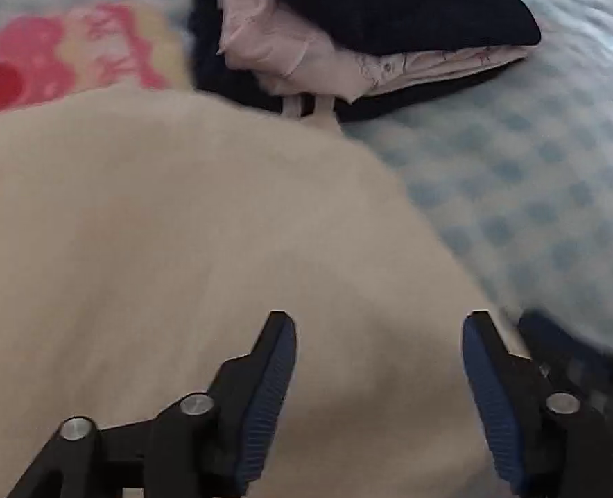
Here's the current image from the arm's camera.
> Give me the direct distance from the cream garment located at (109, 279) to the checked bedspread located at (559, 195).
From the cream garment located at (109, 279) to the checked bedspread located at (559, 195) it is 247 millimetres.
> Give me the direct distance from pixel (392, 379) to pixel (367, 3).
From pixel (392, 379) to pixel (367, 3) it is 185 millimetres.
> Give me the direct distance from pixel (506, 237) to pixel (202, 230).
From pixel (506, 237) to pixel (202, 230) it is 161 millimetres.
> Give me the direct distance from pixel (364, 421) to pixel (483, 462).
From pixel (364, 421) to pixel (483, 462) it is 69 millimetres.
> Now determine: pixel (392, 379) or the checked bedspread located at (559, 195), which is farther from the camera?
As for pixel (392, 379) and the checked bedspread located at (559, 195), the farther away is the checked bedspread located at (559, 195).
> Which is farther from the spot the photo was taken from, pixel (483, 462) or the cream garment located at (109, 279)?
Of pixel (483, 462) and the cream garment located at (109, 279), the one with the larger depth is pixel (483, 462).
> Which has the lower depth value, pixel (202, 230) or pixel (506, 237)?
In the depth comparison of pixel (202, 230) and pixel (506, 237), the closer one is pixel (202, 230).
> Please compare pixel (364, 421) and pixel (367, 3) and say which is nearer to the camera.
Between pixel (364, 421) and pixel (367, 3), the one that comes first in depth is pixel (364, 421).
